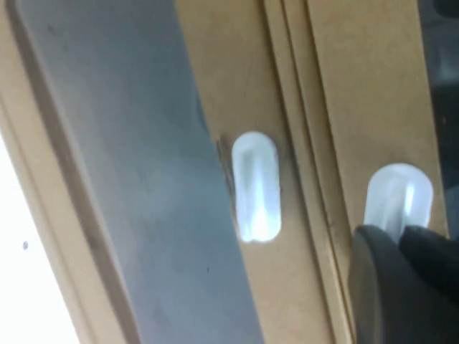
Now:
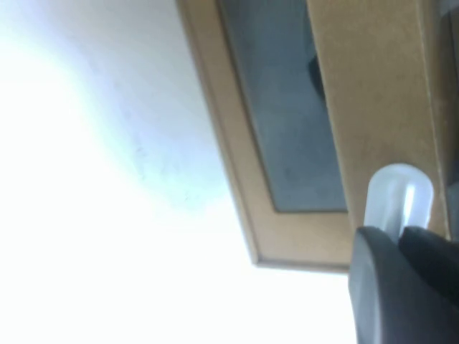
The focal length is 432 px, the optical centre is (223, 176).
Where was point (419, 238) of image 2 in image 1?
on the gripper
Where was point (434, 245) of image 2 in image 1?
on the gripper
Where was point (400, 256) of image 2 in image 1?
on the gripper
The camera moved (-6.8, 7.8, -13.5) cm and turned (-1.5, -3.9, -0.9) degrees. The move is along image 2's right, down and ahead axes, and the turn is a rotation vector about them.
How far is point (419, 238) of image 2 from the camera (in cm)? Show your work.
Same point in image 1: it moves with the camera, so can't triangulate
Depth ≈ 10.2 cm
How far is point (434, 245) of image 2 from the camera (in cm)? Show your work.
Same point in image 1: it moves with the camera, so can't triangulate
Depth ≈ 9.6 cm
